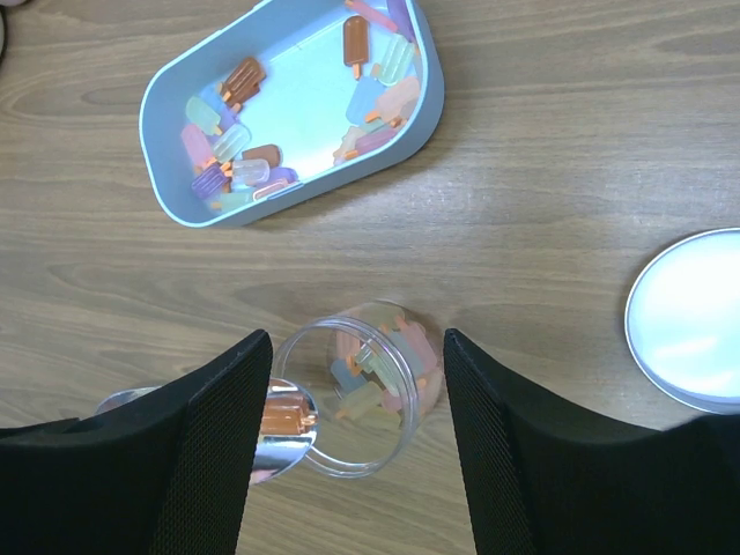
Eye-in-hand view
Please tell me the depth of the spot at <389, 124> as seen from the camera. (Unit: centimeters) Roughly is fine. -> 25 centimeters
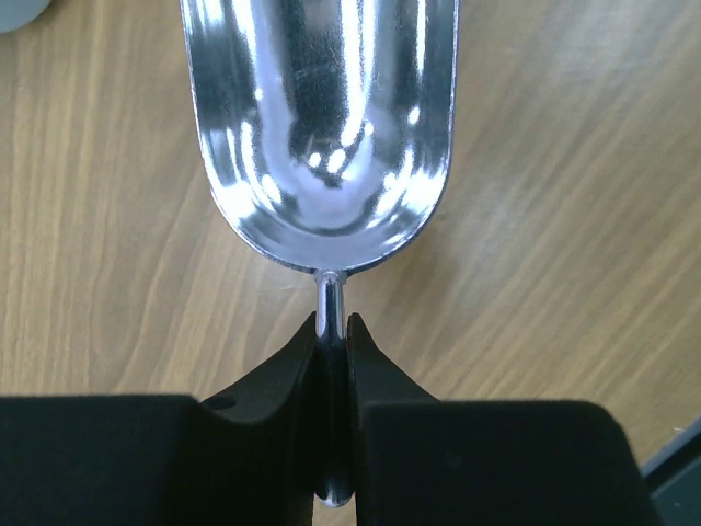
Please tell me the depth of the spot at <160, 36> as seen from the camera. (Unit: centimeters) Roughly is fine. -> 15 centimeters
